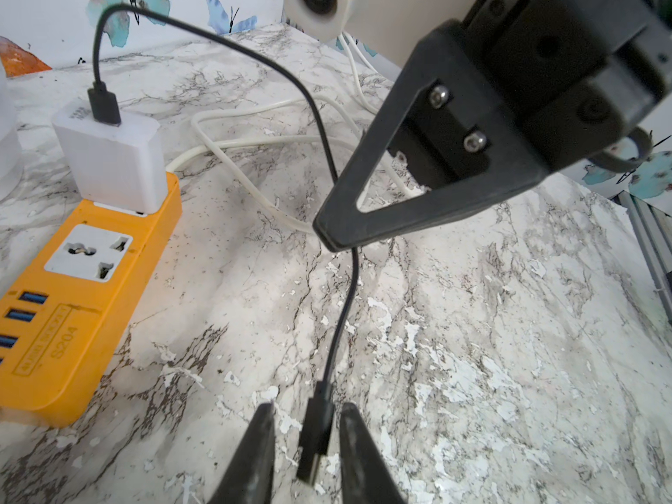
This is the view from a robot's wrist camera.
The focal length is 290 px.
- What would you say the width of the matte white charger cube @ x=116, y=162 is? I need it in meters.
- 0.058 m
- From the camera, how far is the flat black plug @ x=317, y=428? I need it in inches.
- 3.5 in
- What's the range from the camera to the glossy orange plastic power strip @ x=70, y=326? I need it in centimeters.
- 14.6 cm
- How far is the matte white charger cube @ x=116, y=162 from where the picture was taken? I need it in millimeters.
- 170 mm
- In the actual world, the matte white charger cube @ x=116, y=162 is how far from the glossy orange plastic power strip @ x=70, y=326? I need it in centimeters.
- 8.7 cm
